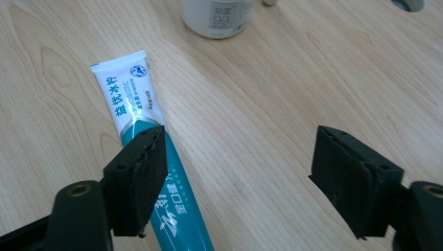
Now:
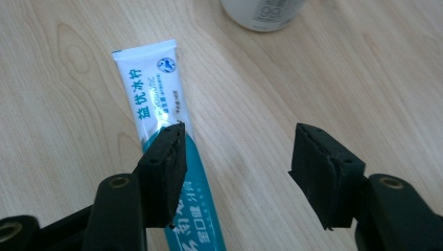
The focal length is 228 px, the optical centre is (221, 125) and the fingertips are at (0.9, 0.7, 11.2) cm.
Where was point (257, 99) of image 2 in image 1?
[221, 94]
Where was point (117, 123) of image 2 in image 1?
[98, 125]
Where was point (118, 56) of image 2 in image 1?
[96, 69]
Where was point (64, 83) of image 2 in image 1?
[48, 96]
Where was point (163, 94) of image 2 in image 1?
[136, 94]
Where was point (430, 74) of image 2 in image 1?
[367, 60]
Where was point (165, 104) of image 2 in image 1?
[139, 101]
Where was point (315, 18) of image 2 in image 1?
[263, 23]
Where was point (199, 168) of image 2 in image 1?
[172, 152]
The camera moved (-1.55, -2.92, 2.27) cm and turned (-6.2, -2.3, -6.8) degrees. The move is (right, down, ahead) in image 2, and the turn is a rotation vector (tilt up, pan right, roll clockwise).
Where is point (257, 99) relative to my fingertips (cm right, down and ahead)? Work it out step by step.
Match in image 1: (221, 94)
Lens distortion: small
Without the rotation = (221, 94) rotated by (6.2, 2.3, 6.8) degrees = (235, 69)
Shift in y = 69 − 99 = -30 px
Pixels from centre = 69 − 125 = -56 px
Depth = (focal length × move down − pixels from centre × move ahead) ÷ shift = (228 × (-2.92) − (-56) × 2.27) ÷ (-30) = (-665.76 − (-127.12)) ÷ (-30) = -538.64 ÷ (-30) = 18.0 cm
Right of the camera = (x − centre x) × depth ÷ focal length = (257 − 221) × 18.0 ÷ 228 = 2.8 cm
Down from the camera = (y − centre y) × depth ÷ focal length = (99 − 125) × 18.0 ÷ 228 = -2.1 cm
Offset = (right, down, depth) − fingertips = (2.8, -2.1, 18.0) − (0.9, 0.7, 11.2) = (1.9, -2.8, 6.8) cm
Between the fingers? no
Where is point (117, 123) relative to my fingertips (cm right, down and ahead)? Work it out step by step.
Match in image 1: (98, 125)
Lens distortion: small
Without the rotation = (98, 125) rotated by (6.2, 2.3, 6.8) degrees = (111, 87)
Shift in y = 87 − 123 = -36 px
Pixels from centre = 87 − 125 = -38 px
Depth = (focal length × move down − pixels from centre × move ahead) ÷ shift = (228 × (-2.92) − (-38) × 2.27) ÷ (-36) = (-665.76 − (-86.26)) ÷ (-36) = -579.5 ÷ (-36) = 16.1 cm
Right of the camera = (x − centre x) × depth ÷ focal length = (117 − 221) × 16.1 ÷ 228 = -7.3 cm
Down from the camera = (y − centre y) × depth ÷ focal length = (123 − 125) × 16.1 ÷ 228 = -0.1 cm
Offset = (right, down, depth) − fingertips = (-7.3, -0.1, 16.1) − (0.9, 0.7, 11.2) = (-8.2, -0.8, 4.9) cm
Between the fingers? no
